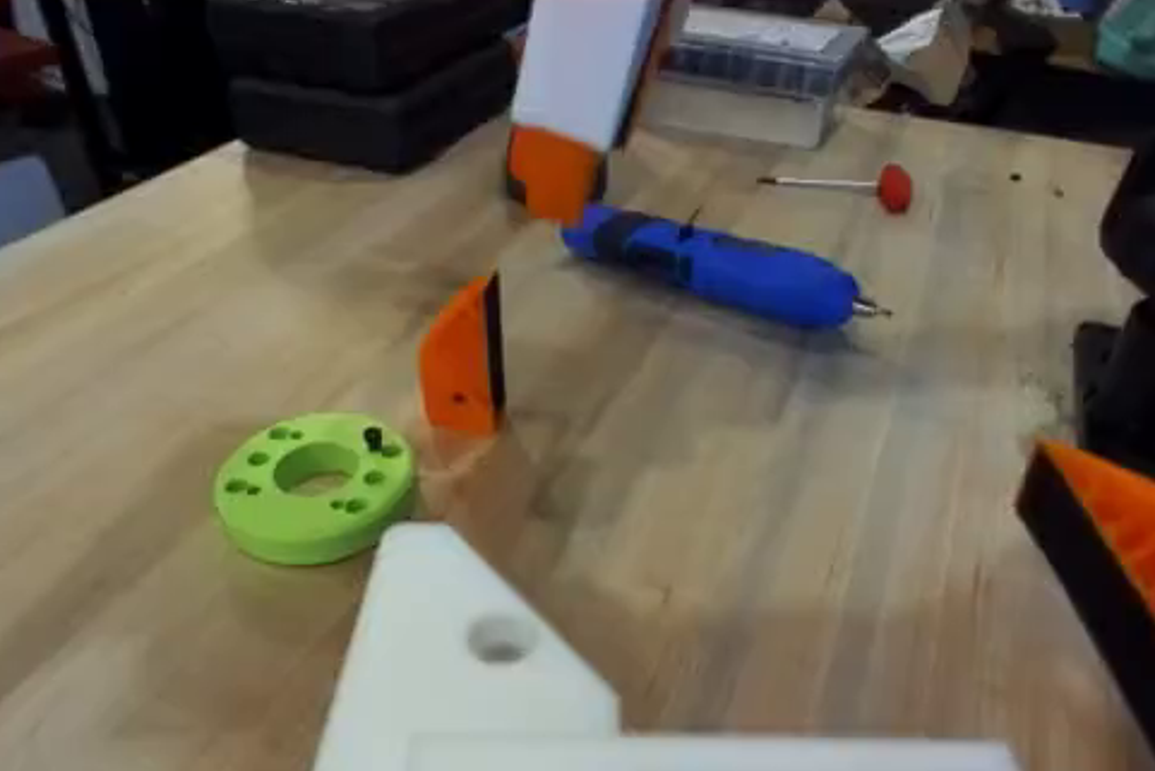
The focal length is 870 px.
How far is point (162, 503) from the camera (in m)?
0.410
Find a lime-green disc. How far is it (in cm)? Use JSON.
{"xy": [315, 481], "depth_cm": 42.2}
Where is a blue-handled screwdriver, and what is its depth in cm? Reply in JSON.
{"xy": [757, 277], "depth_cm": 53.7}
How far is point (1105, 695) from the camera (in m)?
0.343
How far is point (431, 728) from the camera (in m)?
0.106
